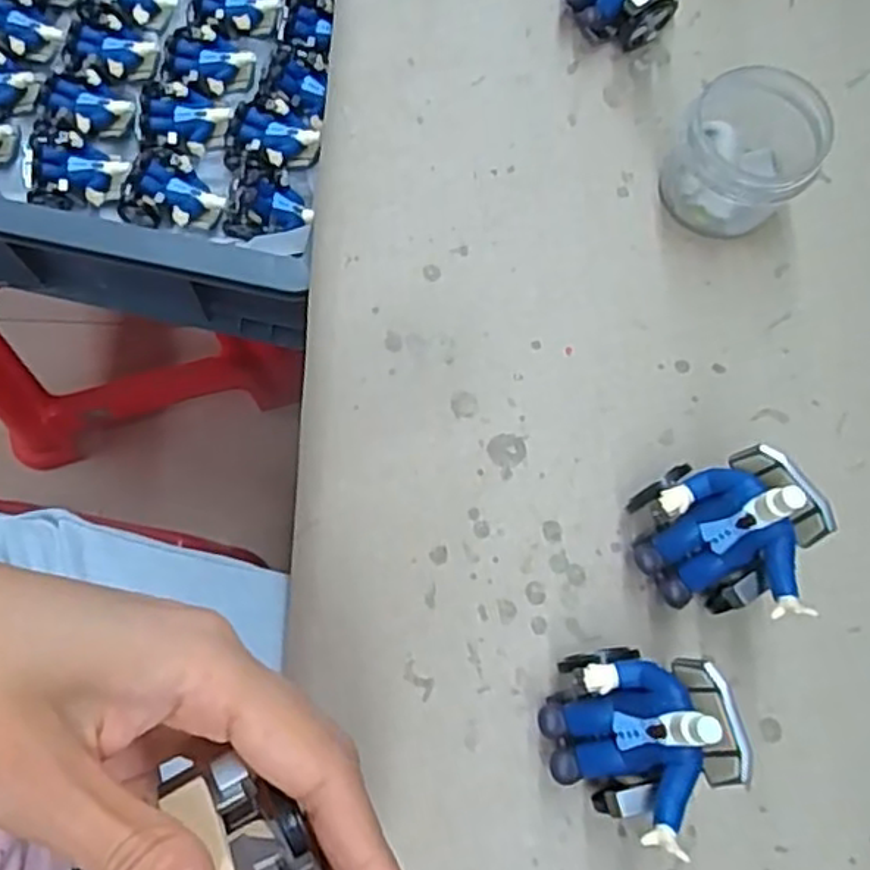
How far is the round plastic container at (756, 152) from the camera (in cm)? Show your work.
Endpoints: (665, 151), (830, 151)
True size ≈ 6.6 cm
Apparent size = 830 − 665 = 165 px
Focal length ≈ 840 px
Depth = focal length × true size ÷ apparent size = 840 × 6.6 ÷ 165 = 33.6 cm
